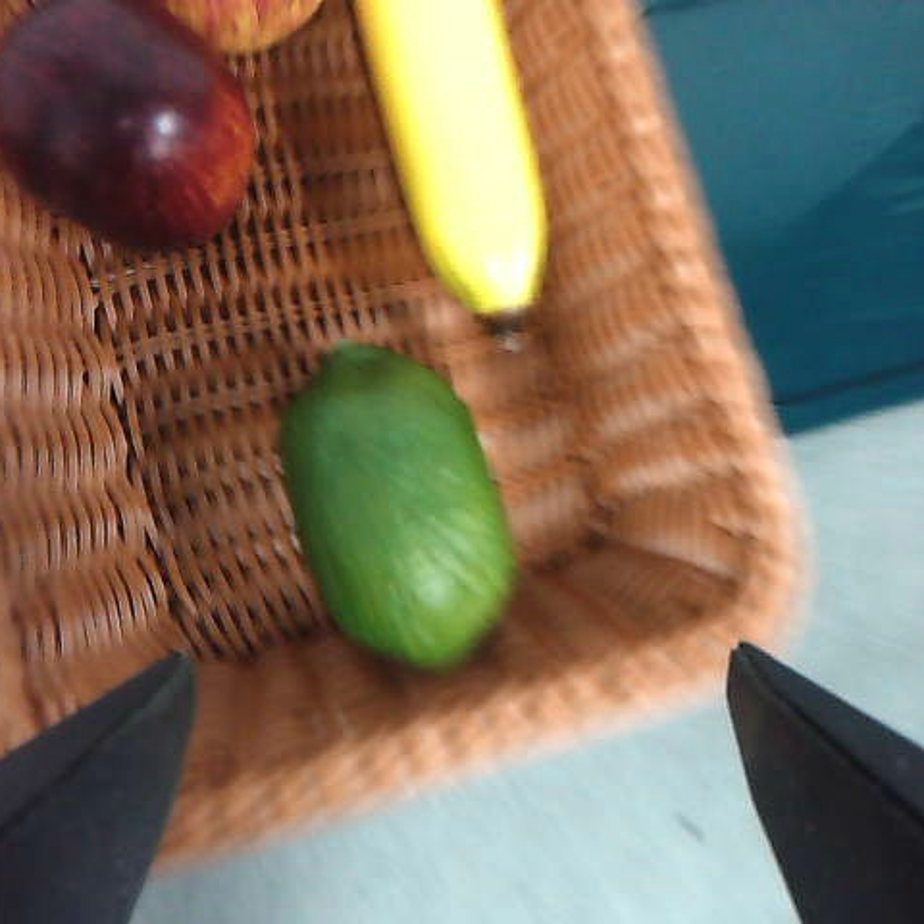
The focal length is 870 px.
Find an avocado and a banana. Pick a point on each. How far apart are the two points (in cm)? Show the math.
Avocado: at (397, 505), depth ≈ 20.5 cm
Banana: at (455, 145), depth ≈ 23.6 cm
Gap across the image ≈ 9.6 cm
Depth gap = 23.6 − 20.5 = 3.1 cm
Total distance = √(gap across the image² + depth gap²) = √(9.6² + 3.1²) = 10.1 cm
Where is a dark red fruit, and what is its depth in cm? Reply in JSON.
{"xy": [126, 120], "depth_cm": 20.5}
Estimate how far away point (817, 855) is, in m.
0.097
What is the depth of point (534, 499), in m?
0.270
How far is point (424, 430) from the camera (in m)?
0.210
